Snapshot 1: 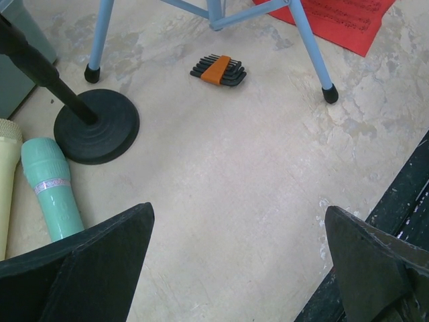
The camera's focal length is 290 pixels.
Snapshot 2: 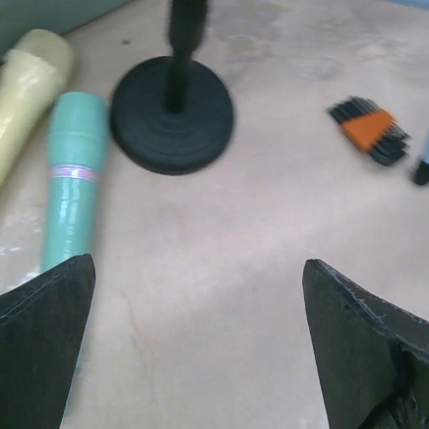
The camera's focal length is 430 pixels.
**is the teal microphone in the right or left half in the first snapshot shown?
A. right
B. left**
B. left

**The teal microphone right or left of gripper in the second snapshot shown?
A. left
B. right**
A. left

